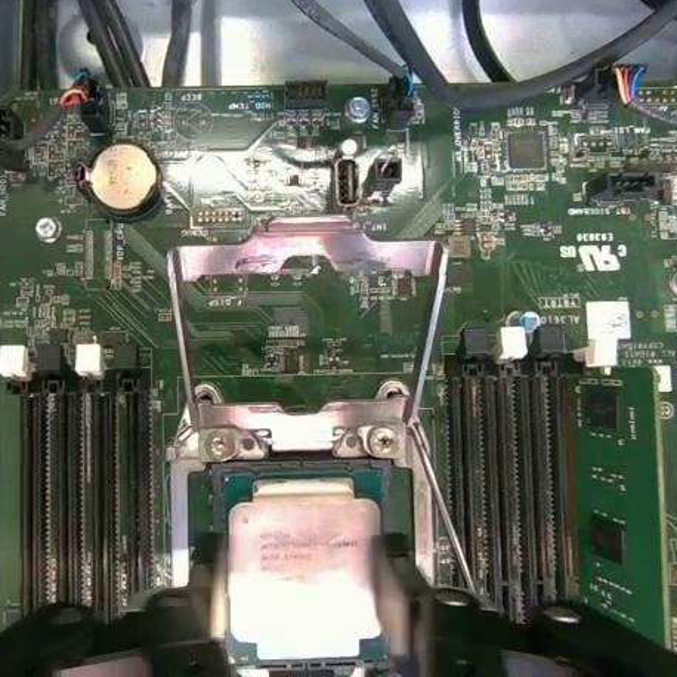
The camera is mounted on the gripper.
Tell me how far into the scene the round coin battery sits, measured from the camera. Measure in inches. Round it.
Depth: 7 inches.
